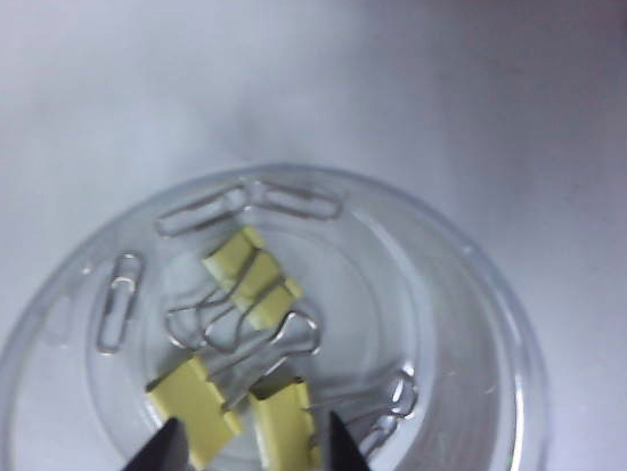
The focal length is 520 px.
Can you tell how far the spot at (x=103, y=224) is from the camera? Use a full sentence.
The distance from the camera to the spot at (x=103, y=224) is 14.4 cm.
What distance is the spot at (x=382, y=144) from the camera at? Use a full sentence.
The scene depth at the spot at (x=382, y=144) is 15.6 cm.
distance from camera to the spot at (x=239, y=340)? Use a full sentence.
From the viewpoint of this photo, the spot at (x=239, y=340) is 15.1 cm away.
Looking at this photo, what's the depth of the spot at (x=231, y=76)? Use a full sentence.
From the look of it, the spot at (x=231, y=76) is 14.7 cm from the camera.
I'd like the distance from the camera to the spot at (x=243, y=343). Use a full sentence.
From the viewpoint of this photo, the spot at (x=243, y=343) is 15.2 cm away.
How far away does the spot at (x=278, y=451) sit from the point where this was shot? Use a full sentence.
Looking through the camera, the spot at (x=278, y=451) is about 14.5 cm away.
